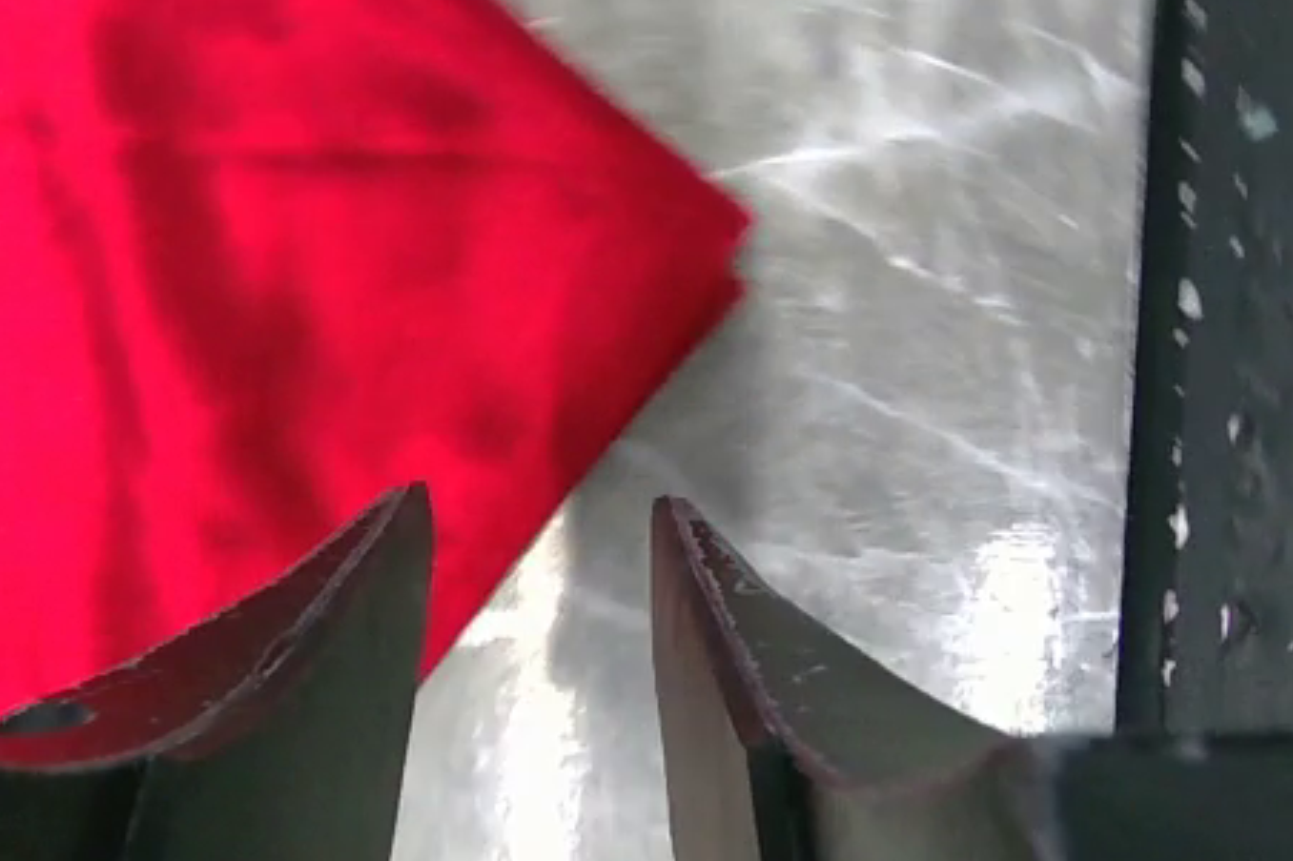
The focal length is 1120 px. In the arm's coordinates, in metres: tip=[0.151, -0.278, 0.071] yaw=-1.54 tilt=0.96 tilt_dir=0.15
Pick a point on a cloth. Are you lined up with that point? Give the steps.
Cloth: pixel (138, 218)
Spot straight below the gripper: (607, 507)
Gap right in the picture ≈ -0.093 m
Gap up in the picture ≈ 0.055 m
Picture right, in the arm's axes = (cos(yaw), sin(yaw)) = (cos(-1.54), sin(-1.54)) = (0.031, -1.000)
Picture up, in the arm's axes = (-sin(yaw), cos(yaw)) = (1.000, 0.031)
Move = gap right * picture right + gap up * picture up = -0.093 * (0.031, -1.000) + 0.055 * (1.000, 0.031) = (0.052, 0.095) m
Target = tip + move = (0.151, -0.278) + (0.052, 0.095) = (0.203, -0.183) m
Distance to move = sqrt(0.052^2 + 0.095^2) = 0.108 m
Lined up (within 0.02 m)? 0.108 >= 0.02, so no
